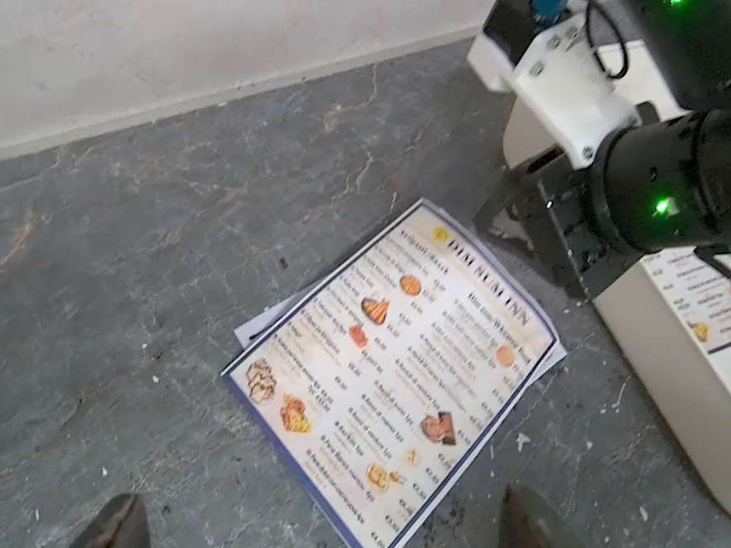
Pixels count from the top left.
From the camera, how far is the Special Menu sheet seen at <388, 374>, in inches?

Estimated at 15.2 inches.

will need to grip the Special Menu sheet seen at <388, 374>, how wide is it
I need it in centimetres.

Around 21.1 centimetres, I'd say.

